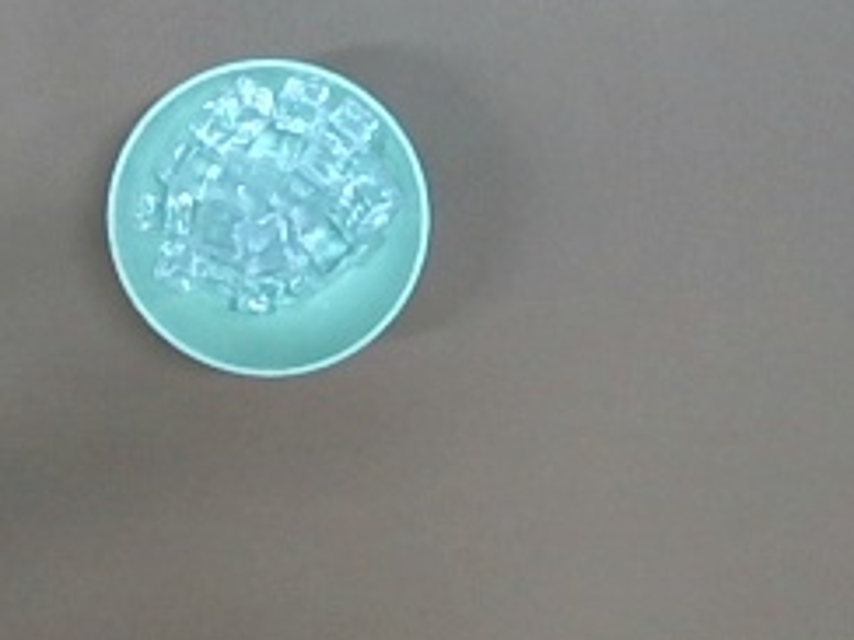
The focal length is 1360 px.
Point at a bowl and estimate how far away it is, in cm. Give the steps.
Pixel: (274, 222)
Opposite edges: (106, 218), (432, 218)
Size in the image = 432 - 106 = 326 px
Actual size: about 13.8 cm
Depth = focal length * actual size / size in the image = 1360 * 13.8 / 326 = 57.6 cm
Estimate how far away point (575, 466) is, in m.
0.638
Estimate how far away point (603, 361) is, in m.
0.631
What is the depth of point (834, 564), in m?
0.646
